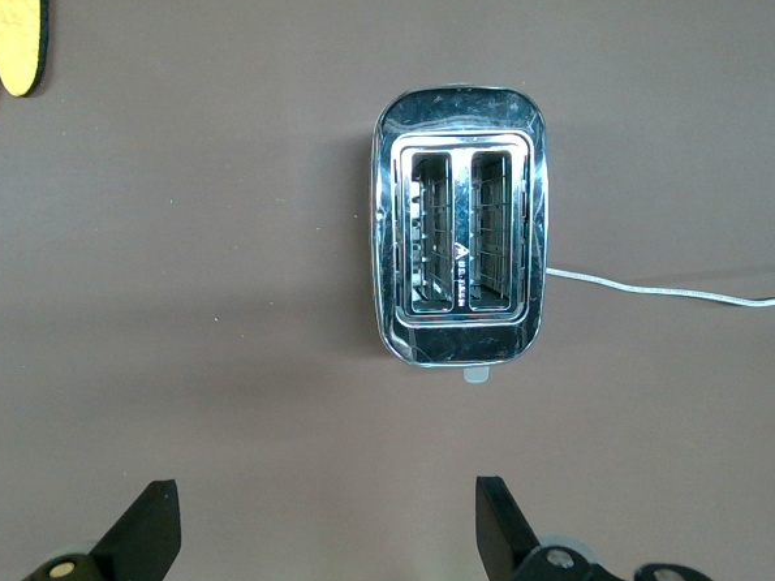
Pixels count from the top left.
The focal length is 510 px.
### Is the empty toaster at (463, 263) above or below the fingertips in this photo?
Above.

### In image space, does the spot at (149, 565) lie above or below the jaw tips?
Below.

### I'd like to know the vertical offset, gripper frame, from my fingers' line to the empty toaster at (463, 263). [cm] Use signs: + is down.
-6.2

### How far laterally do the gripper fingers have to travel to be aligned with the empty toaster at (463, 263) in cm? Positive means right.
+10.5

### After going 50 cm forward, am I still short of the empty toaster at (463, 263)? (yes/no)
No.

